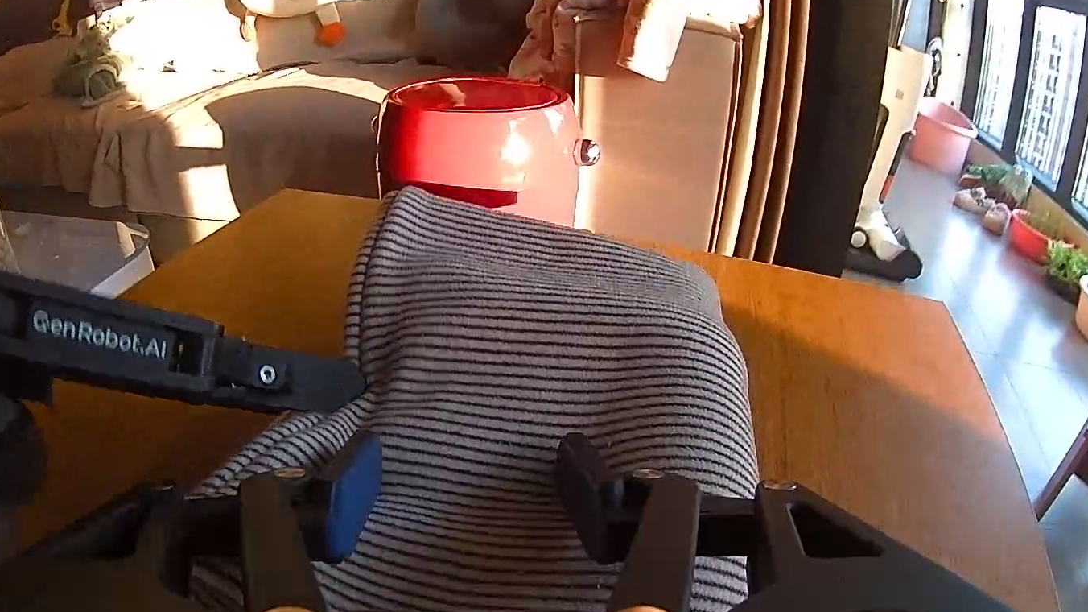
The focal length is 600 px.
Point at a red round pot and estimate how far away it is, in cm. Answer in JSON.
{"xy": [484, 142], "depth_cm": 62.7}
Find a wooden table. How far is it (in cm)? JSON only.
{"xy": [863, 371], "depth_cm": 27.6}
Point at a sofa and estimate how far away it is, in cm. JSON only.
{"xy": [299, 113], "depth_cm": 107.5}
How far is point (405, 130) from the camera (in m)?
0.642
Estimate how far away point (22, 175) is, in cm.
144.6
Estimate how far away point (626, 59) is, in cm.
73.4
